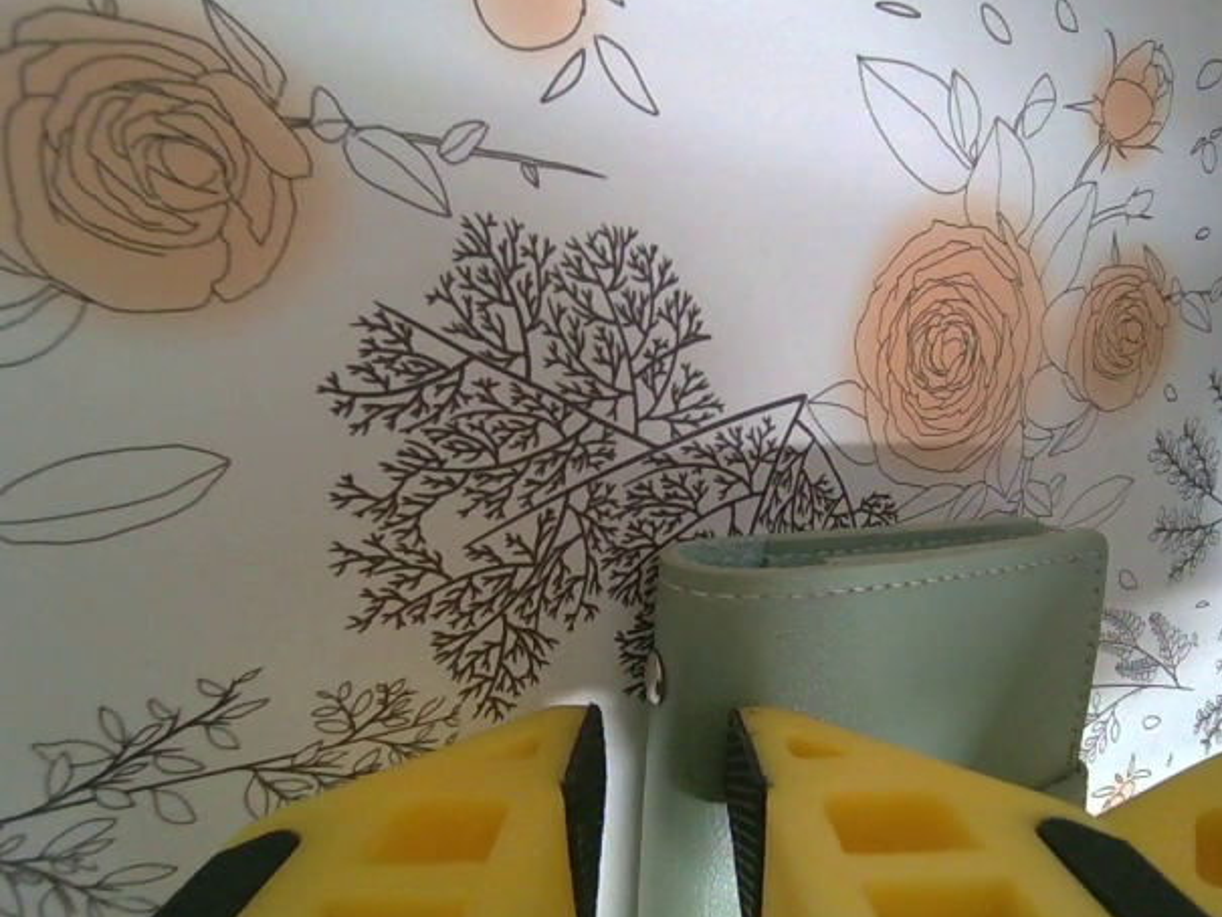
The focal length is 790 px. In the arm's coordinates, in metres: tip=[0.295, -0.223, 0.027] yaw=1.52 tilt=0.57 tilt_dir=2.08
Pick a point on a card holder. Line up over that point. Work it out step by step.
Card holder: at (944, 643)
Going straight down, the gripper lands at: (664, 737)
Gap right in the image ≈ 0.037 m
Gap up in the image ≈ 0.007 m
Image right, in the arm's axes = (cos(yaw), sin(yaw)) = (cos(1.52), sin(1.52)) = (0.051, 0.999)
Image up, in the arm's axes = (-sin(yaw), cos(yaw)) = (-0.999, 0.051)
Move = gap right * image right + gap up * image up = 0.037 * (0.051, 0.999) + 0.007 * (-0.999, 0.051) = (-0.005, 0.037) m
Goal = tip + move = (0.295, -0.223) + (-0.005, 0.037) = (0.290, -0.186) m
Distance to move = sqrt((-0.005)^2 + 0.037^2) = 0.037 m
Lined up before moving (within 0.02 m)? 0.037 >= 0.02, so no
